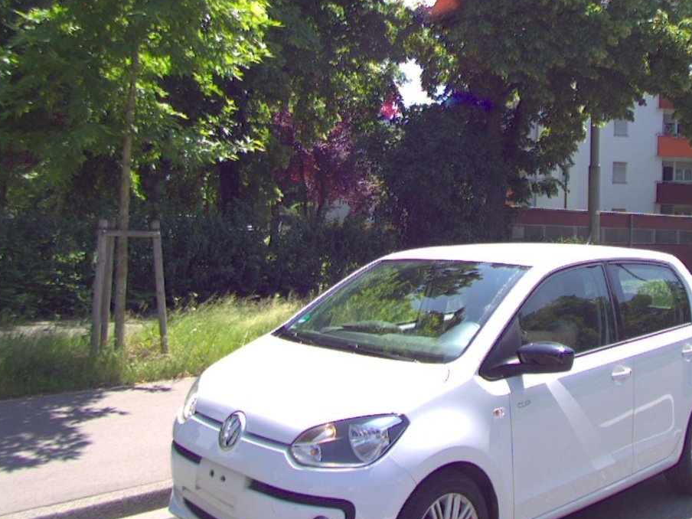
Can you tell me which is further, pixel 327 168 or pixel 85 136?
pixel 327 168

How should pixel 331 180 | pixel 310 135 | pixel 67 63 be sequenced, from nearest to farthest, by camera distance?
pixel 67 63 < pixel 310 135 < pixel 331 180

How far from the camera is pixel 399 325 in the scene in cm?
493

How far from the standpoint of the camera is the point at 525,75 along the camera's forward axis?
1440cm

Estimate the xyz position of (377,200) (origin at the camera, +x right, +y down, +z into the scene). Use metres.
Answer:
(0.71, -1.24, 16.68)

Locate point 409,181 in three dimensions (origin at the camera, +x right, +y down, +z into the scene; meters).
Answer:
(1.25, -1.47, 14.77)

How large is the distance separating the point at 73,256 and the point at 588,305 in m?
8.42

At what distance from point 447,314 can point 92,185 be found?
52.5 ft

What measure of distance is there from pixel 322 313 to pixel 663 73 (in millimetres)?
13620

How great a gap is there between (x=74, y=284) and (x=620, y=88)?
12.5 metres

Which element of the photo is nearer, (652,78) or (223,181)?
(652,78)

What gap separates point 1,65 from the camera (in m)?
6.73

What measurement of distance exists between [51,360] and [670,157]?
44414mm

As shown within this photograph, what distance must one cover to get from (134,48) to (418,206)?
10.2m

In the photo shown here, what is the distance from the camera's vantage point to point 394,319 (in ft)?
13.7

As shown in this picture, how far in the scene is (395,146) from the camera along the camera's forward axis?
50.8 feet

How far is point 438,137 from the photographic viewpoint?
14.6m

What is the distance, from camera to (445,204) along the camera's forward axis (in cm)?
1497

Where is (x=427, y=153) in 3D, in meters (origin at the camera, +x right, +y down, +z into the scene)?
(1.62, -2.01, 14.90)

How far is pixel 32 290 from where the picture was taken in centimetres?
1055

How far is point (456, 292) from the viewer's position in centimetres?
514

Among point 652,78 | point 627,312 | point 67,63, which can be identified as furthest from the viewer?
point 652,78

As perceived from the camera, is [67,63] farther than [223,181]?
No
